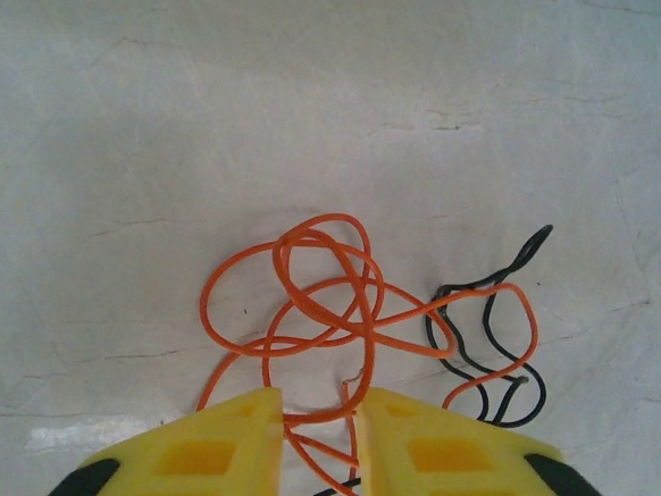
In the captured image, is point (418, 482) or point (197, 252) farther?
point (197, 252)

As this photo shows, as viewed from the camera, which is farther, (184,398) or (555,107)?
(555,107)

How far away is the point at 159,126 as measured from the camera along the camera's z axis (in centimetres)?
10.4

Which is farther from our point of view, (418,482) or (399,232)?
(399,232)

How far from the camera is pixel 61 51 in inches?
3.68

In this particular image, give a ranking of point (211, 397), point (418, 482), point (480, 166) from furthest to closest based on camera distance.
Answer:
point (480, 166) > point (211, 397) > point (418, 482)

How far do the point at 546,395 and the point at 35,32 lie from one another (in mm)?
197

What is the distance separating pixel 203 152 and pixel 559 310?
14.0 centimetres

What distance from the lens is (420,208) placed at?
0.137 metres

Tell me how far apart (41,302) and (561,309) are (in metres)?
0.169

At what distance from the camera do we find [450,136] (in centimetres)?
13.7

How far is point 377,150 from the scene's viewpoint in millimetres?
128

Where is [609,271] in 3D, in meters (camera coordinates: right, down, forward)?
(0.109, 0.009, 0.177)

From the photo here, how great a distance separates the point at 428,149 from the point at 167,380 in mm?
98

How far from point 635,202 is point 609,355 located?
2.48 inches

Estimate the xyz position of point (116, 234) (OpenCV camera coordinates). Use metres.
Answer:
(-0.051, -0.003, 0.104)

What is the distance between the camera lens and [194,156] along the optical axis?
0.355ft

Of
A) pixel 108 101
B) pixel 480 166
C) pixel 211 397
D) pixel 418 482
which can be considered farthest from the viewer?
pixel 480 166

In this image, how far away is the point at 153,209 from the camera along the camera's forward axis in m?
0.107

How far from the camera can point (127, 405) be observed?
0.367 ft

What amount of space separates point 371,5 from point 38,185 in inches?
3.75

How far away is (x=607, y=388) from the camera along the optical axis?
18.9cm

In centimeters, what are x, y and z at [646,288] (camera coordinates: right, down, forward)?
(13.1, 1.7, 18.8)
